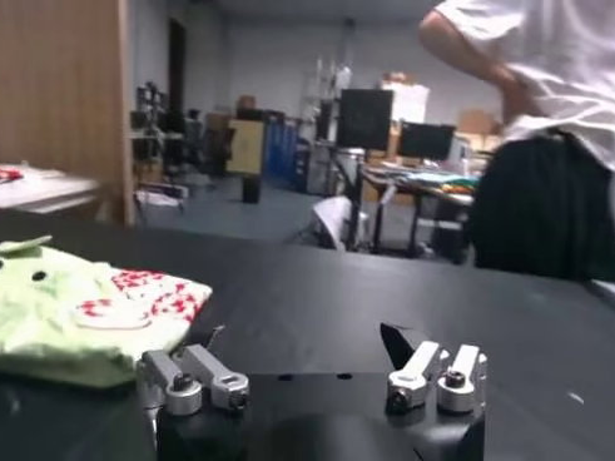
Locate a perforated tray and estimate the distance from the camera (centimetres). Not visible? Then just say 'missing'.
missing

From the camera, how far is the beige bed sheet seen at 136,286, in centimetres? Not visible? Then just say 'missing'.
missing

